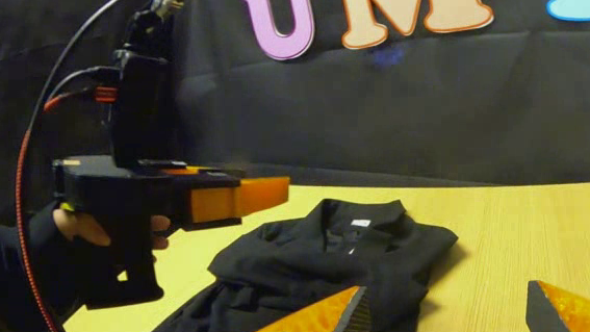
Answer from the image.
Prompt: From this vantage point, how far off is the surface at <359, 24>? Use a full sentence.
Response: The surface at <359, 24> is at a depth of 73.7 cm.

Prompt: In the actual world, the garment located at <327, 264> is how far from the surface at <359, 24>? Use a full sentence.
Response: The Euclidean distance from the garment located at <327, 264> to the surface at <359, 24> measures 60.6 cm.

Prompt: Please determine how far apart the surface at <223, 233> and the surface at <367, 188> are. Use a full sentence.
Response: The distance from the surface at <223, 233> to the surface at <367, 188> is 34.6 cm.

Prompt: Order the garment located at <327, 264> and the surface at <223, 233> by distance to the camera: which is closest? Use a full sentence.
Response: The nearer to the camera, of the garment located at <327, 264> and the surface at <223, 233>, is the garment located at <327, 264>.

Prompt: depth of the surface at <483, 241>
Use a full sentence.
Response: In camera coordinates, the surface at <483, 241> has a depth of 44.4 cm.

Prompt: Say the depth of the surface at <367, 188>. Use a full sentence.
Response: In this image, the depth of the surface at <367, 188> is roughly 75.7 cm.

Prompt: I want to know how far the surface at <251, 133> is from the surface at <353, 188>. Use a full sentence.
Response: The straight-line distance between the surface at <251, 133> and the surface at <353, 188> is 49.3 cm.

Prompt: How far away does the surface at <257, 321> sit from the point where this was shot? Use a full sentence.
Response: In camera coordinates, the surface at <257, 321> has a depth of 42.7 cm.

